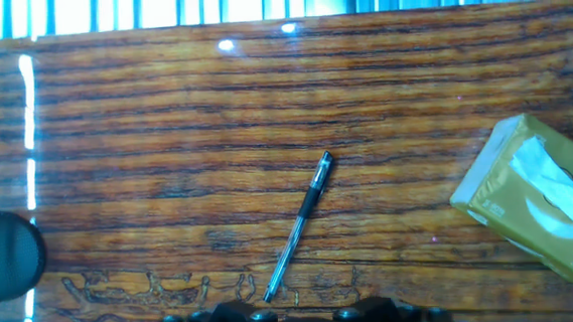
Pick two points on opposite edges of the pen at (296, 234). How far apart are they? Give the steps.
Physical size ≈ 14.6 cm
Edge pixels: (269, 301), (330, 155)
Apparent size = √((330 − 269)² + (301 − 155)²) = 158 px
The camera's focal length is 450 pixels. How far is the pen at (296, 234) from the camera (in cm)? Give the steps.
Distance from the camera = focal length × physical size / apparent size = 450 × 14.6 / 158 = 41.6 cm
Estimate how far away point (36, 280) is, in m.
0.416
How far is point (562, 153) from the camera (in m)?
0.370
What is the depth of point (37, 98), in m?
0.418
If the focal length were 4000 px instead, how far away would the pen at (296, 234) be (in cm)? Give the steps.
Distance from the camera = focal length × physical size / apparent size = 4000 × 14.6 / 158 = 369.6 cm
